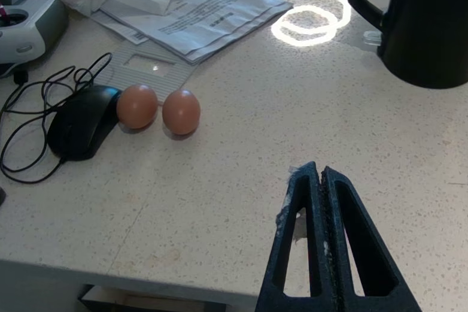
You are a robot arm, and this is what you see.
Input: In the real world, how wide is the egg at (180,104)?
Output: 1.7 in.
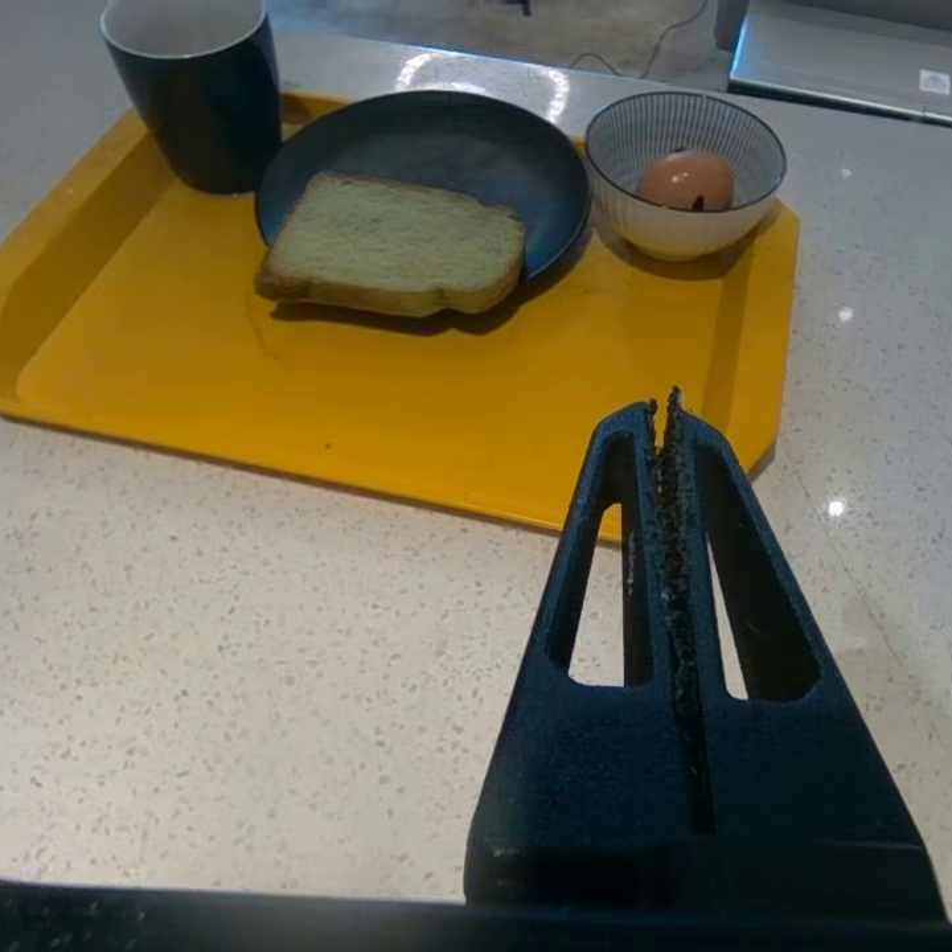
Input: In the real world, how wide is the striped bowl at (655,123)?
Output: 4.4 in.
